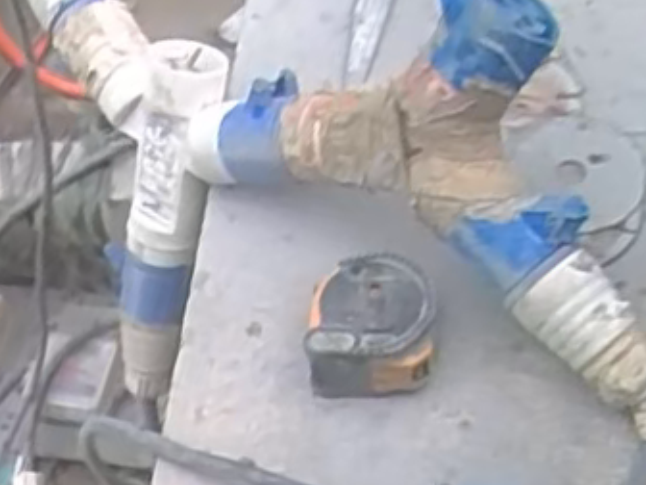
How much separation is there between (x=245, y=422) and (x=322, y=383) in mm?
48

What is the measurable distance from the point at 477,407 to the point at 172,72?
10.45 inches

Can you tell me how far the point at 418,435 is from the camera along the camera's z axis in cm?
56.2

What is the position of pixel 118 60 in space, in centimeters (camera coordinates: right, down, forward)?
(-12.6, -11.1, 68.8)

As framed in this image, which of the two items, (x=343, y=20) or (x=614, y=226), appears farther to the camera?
(x=343, y=20)

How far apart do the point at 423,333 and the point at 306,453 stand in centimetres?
8.5

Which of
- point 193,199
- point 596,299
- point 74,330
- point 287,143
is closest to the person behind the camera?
point 596,299

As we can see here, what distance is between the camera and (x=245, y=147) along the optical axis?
2.052ft

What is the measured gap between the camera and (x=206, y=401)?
0.592m

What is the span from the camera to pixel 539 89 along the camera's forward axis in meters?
0.674

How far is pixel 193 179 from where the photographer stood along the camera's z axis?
676 millimetres

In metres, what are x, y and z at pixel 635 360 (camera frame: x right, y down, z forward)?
(0.148, 0.056, 0.526)

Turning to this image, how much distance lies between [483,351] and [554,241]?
0.277 ft

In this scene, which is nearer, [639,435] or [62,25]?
[639,435]

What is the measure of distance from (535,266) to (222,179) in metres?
0.211

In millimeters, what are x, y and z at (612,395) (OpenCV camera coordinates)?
(141, 74, 539)

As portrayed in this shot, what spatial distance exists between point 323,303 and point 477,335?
85 mm

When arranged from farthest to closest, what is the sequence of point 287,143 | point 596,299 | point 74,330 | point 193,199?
point 74,330 > point 193,199 > point 287,143 > point 596,299

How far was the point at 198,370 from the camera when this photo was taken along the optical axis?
605 mm

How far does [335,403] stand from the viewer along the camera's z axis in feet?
1.902

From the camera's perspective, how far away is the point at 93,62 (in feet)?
2.254

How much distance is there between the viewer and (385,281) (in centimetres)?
57.4

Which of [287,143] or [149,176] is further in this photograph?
[149,176]
